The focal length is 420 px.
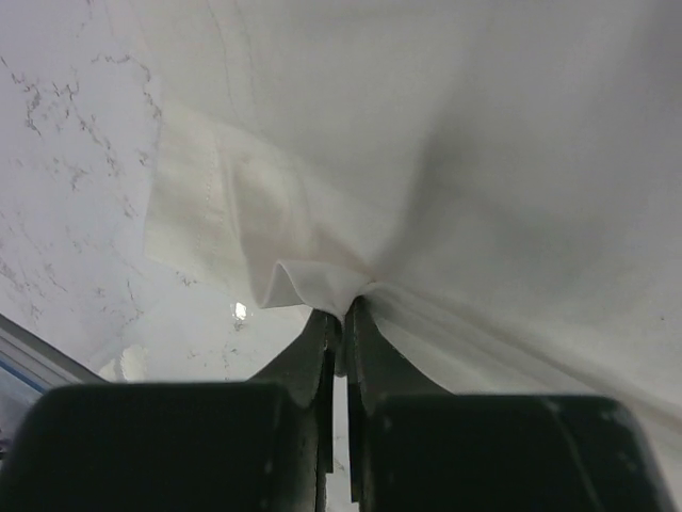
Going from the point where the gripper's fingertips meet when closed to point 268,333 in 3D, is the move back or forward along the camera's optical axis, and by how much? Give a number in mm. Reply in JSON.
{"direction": "forward", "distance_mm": 38}

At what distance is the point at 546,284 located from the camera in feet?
0.390

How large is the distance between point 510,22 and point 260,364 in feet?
0.563

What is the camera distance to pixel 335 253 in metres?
0.144

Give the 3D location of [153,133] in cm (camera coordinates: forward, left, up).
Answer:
(15.2, 7.1, 4.5)

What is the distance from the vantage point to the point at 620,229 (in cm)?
10.3

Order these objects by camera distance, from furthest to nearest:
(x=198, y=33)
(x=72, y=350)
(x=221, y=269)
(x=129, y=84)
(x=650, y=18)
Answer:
(x=72, y=350) → (x=221, y=269) → (x=129, y=84) → (x=198, y=33) → (x=650, y=18)

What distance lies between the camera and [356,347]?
9.8cm

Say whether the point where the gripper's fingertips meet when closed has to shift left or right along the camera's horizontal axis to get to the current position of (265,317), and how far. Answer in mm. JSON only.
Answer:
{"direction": "left", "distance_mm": 33}

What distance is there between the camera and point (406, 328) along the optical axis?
148 millimetres

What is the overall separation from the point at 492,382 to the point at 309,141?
0.333 ft

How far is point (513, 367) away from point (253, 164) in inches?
4.34

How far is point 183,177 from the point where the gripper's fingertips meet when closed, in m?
0.078

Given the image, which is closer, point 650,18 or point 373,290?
point 650,18

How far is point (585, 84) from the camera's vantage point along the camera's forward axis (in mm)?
90

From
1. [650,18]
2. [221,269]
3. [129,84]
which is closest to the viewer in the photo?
[650,18]

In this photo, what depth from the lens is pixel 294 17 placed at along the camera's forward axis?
0.109 meters

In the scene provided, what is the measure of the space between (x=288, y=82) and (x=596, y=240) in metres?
0.094

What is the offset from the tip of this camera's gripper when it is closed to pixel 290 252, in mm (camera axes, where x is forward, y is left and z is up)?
(3, 19, 21)

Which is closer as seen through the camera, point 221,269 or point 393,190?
point 393,190

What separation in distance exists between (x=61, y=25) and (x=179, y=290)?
4.44 inches

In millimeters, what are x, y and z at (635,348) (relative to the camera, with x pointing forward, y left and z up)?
(118, -82, -26)

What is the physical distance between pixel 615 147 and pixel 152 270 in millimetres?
189

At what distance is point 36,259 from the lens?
0.804 ft

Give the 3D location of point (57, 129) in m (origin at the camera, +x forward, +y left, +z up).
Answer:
(0.174, 0.122, 0.054)

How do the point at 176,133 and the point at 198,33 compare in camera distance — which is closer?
the point at 198,33

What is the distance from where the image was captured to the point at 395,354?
0.094 meters
